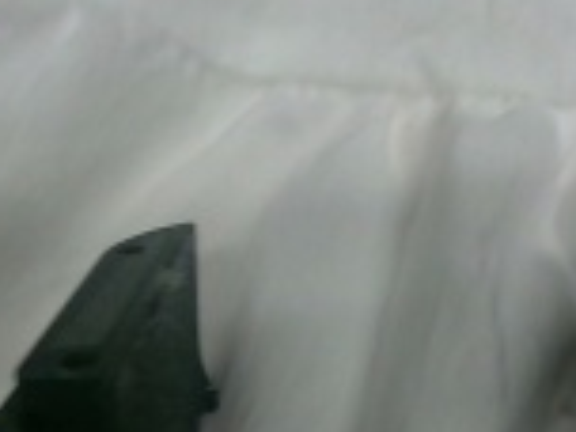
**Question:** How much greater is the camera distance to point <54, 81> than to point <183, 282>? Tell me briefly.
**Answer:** Subtracting the depth of point <183, 282> from that of point <54, 81> gives 0.038 m.

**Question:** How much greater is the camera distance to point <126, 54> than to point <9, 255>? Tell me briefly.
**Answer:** Subtracting the depth of point <9, 255> from that of point <126, 54> gives 0.026 m.

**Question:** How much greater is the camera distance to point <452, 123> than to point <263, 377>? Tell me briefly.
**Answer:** Subtracting the depth of point <263, 377> from that of point <452, 123> gives 0.026 m.

